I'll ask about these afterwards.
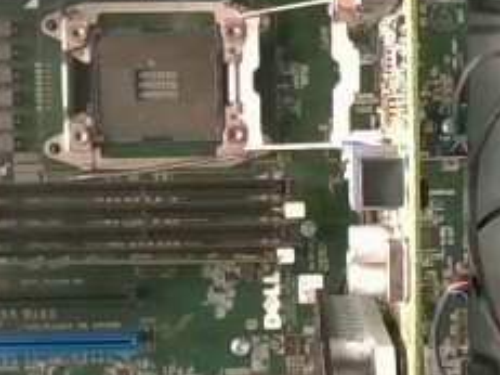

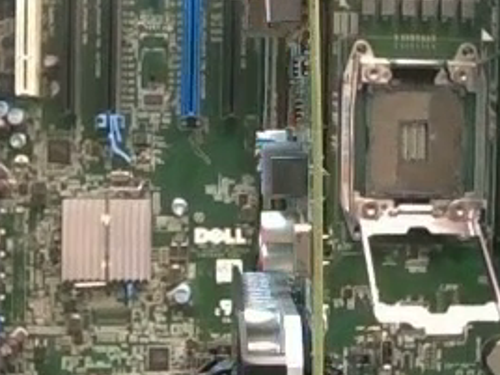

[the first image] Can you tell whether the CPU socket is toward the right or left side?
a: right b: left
b
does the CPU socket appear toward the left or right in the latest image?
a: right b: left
a
